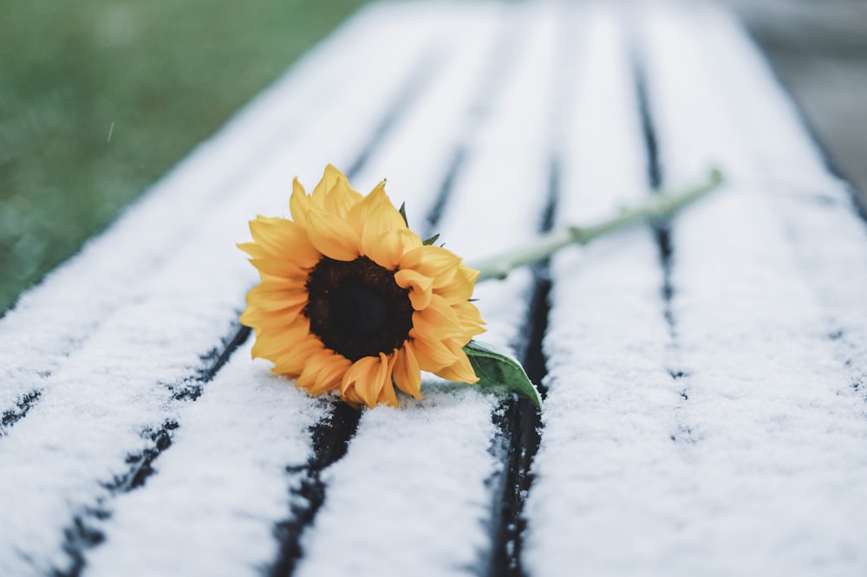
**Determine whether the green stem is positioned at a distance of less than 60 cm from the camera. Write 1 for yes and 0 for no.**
0

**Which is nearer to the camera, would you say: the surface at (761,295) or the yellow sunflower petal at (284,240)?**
the yellow sunflower petal at (284,240)

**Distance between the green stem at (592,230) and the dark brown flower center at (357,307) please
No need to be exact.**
~25 cm

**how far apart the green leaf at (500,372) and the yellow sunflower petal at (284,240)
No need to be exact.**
~13 cm

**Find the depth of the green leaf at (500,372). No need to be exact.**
~62 cm

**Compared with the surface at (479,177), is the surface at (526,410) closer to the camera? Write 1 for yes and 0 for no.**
1

